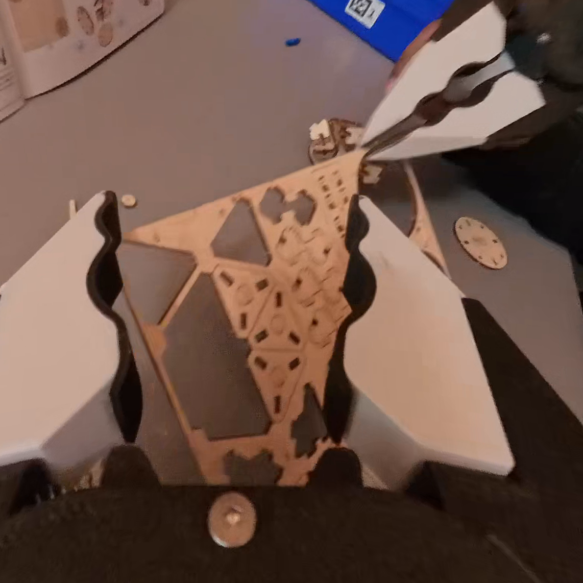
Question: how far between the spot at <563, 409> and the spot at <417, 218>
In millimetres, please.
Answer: ~179 mm

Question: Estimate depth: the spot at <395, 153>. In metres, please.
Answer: ~0.217 m

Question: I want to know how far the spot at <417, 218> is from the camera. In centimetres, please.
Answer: ~24.2 cm

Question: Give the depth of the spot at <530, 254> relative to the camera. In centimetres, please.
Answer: ~41.1 cm

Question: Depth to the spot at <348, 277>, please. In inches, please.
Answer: ~4.6 in

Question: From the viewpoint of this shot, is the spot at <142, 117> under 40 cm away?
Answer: yes

